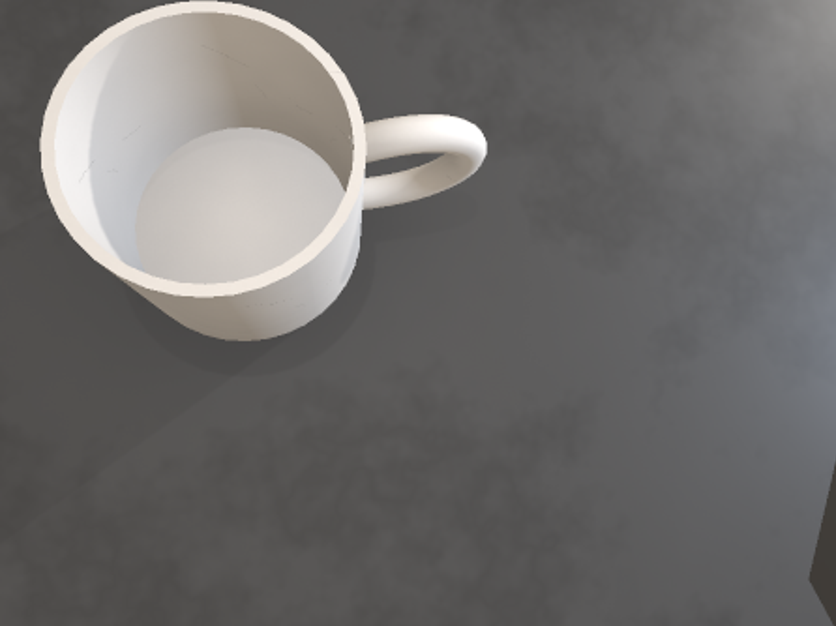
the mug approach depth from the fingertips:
0.174m.
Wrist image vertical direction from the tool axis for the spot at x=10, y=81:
Up.
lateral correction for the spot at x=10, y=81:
Left.
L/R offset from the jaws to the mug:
0.069m left.
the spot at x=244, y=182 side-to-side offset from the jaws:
0.064m left.
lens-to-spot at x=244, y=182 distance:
0.260m.
